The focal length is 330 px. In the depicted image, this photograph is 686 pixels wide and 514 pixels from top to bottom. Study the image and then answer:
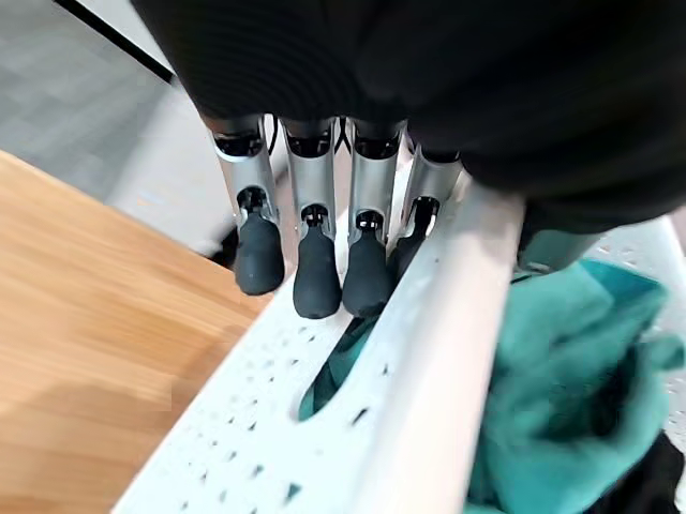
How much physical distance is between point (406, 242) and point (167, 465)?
0.166 meters

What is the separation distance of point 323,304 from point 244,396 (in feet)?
0.285

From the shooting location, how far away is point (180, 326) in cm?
30.7

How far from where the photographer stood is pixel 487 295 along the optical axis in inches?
2.54

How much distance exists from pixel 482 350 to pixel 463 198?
3.9cm

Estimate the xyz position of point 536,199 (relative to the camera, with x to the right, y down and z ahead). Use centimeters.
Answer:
(4.1, -1.7, 7.4)

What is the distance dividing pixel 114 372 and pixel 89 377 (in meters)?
0.016

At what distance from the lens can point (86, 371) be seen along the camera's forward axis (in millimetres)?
248

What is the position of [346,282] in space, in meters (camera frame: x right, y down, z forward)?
(-0.001, 0.002, 0.113)

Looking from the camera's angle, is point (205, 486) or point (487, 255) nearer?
point (487, 255)

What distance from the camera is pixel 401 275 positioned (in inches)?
4.33

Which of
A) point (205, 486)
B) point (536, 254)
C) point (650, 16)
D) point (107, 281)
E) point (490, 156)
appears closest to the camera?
point (650, 16)

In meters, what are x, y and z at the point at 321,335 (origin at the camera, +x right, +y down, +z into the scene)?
(-0.014, 0.027, 0.152)

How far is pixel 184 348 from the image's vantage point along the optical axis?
0.302 metres

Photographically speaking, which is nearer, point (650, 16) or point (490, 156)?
point (650, 16)

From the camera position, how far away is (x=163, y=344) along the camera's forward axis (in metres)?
0.292

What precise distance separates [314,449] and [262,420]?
54 mm

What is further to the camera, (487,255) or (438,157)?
(438,157)

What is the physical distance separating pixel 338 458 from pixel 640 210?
7.8 centimetres

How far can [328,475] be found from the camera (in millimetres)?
73

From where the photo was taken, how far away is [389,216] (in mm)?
124

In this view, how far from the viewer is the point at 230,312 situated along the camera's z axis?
13.68 inches

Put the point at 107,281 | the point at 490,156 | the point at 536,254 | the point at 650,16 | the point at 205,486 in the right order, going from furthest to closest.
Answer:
1. the point at 107,281
2. the point at 205,486
3. the point at 536,254
4. the point at 490,156
5. the point at 650,16
